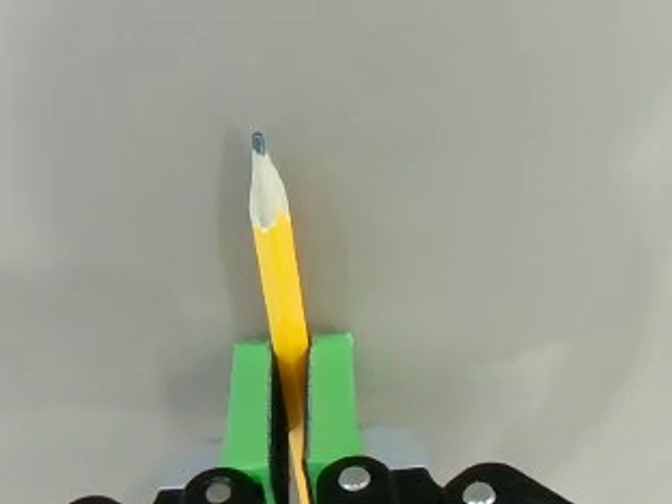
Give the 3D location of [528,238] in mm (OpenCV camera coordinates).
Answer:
(38, -2, 150)

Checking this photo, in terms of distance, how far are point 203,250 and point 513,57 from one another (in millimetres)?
67

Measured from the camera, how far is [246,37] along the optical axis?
126 millimetres

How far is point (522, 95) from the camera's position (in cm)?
13.4

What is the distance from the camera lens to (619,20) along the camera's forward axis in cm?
12.8

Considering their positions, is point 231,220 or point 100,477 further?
point 100,477

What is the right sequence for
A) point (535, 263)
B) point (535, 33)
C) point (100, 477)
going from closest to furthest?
point (535, 33) < point (535, 263) < point (100, 477)

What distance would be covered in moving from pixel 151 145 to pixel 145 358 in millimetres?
48

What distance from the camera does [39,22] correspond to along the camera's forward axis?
0.398 ft

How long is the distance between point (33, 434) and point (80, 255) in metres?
0.052

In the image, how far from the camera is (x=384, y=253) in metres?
0.149

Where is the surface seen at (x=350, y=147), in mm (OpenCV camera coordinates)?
(3, -18, 137)

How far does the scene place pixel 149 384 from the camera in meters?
0.162

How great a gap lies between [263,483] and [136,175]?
59 millimetres

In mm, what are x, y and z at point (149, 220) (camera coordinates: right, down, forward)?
(-34, -6, 142)

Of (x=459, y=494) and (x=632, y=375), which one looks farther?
(x=632, y=375)

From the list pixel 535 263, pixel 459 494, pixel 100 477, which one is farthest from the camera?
pixel 100 477

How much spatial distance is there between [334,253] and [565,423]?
0.242ft

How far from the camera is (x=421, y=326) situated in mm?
159

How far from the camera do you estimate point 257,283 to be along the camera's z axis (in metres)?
0.150

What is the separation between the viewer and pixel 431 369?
0.165 meters

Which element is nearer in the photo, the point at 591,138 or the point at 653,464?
the point at 591,138

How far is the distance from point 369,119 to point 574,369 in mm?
76
